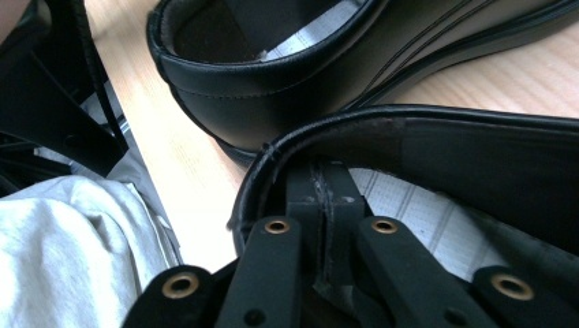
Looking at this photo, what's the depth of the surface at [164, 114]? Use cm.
The distance from the camera to the surface at [164, 114] is 23.7 cm.
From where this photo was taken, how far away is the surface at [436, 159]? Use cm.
The range from the camera to the surface at [436, 159] is 10.5 cm.
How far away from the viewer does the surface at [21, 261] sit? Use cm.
The range from the camera to the surface at [21, 261] is 21.8 cm.
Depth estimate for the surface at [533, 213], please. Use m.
The distance between the lens and the surface at [533, 213] is 0.098 m.
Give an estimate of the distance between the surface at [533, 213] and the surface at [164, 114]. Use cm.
The segment joining the surface at [533, 213] and the surface at [164, 114] has a length of 23.5 cm.
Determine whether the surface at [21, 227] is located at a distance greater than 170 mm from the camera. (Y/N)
Y
